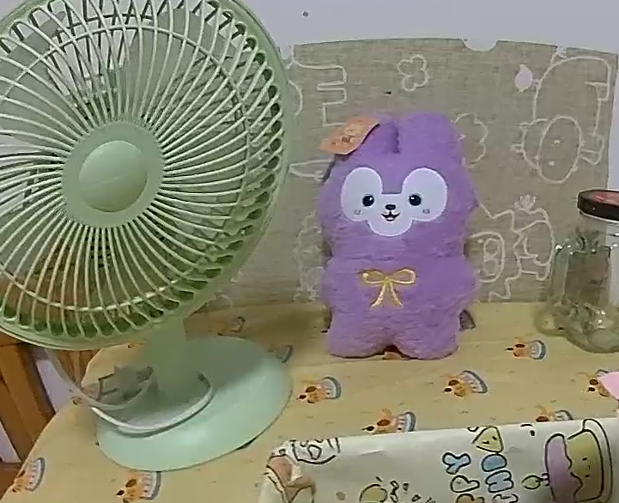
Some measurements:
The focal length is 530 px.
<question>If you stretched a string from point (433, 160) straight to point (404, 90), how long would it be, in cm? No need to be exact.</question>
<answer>9 cm</answer>
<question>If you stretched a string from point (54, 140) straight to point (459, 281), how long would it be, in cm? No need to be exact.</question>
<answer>34 cm</answer>
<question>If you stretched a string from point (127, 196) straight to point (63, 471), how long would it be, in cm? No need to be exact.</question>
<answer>24 cm</answer>
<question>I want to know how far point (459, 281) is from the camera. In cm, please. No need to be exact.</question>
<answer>44 cm</answer>
